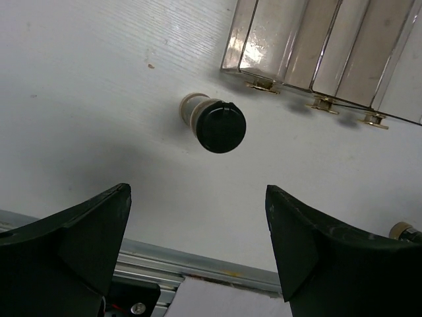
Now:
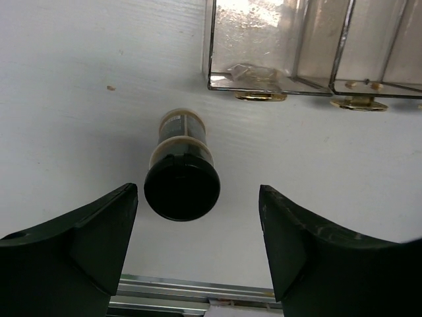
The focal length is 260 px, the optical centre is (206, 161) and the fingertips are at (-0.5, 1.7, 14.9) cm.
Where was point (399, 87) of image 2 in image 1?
[347, 102]
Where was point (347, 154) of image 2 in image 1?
[307, 151]
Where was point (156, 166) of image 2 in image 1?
[207, 110]
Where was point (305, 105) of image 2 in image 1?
[284, 109]
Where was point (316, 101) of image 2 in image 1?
[292, 106]
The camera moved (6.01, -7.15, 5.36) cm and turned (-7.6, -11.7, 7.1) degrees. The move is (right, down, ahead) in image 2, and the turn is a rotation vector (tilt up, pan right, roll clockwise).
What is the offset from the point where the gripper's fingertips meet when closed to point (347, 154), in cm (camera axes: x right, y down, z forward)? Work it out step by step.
Same point in image 1: (307, 151)
Lens distortion: small
Without the rotation = (307, 151) rotated by (7.6, 11.7, -7.1) degrees = (372, 95)
Shift in y = 95 − 154 = -59 px
Pixels from centre = 95 − 161 = -66 px
Depth = (focal length × move down − pixels from centre × move ahead) ÷ shift = (260 × (-7.15) − (-66) × 5.36) ÷ (-59) = (-1859 − (-353.76)) ÷ (-59) = -1505.24 ÷ (-59) = 25.5 cm
Right of the camera ≈ 14.0 cm
Down from the camera ≈ -0.6 cm
From the fingertips = (right, down, depth) − fingertips = (14.0, -0.6, 25.5) − (-0.5, 1.7, 14.9) = (14.5, -2.3, 10.6) cm
Between the fingers? no
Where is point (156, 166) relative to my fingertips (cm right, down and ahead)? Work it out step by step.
Same point in image 1: (207, 110)
Lens distortion: small
Without the rotation = (207, 110) rotated by (7.6, 11.7, -7.1) degrees = (253, 68)
Shift in y = 68 − 166 = -98 px
Pixels from centre = 68 − 161 = -93 px
Depth = (focal length × move down − pixels from centre × move ahead) ÷ shift = (260 × (-7.15) − (-93) × 5.36) ÷ (-98) = (-1859 − (-498.48)) ÷ (-98) = -1360.52 ÷ (-98) = 13.9 cm
Right of the camera = (x − centre x) × depth ÷ focal length = (156 − 206) × 13.9 ÷ 260 = -2.7 cm
Down from the camera = (y − centre y) × depth ÷ focal length = (166 − 161) × 13.9 ÷ 260 = 0.3 cm
From the fingertips = (right, down, depth) − fingertips = (-2.7, 0.3, 13.9) − (-0.5, 1.7, 14.9) = (-2.2, -1.4, -1.0) cm
Between the fingers? maybe
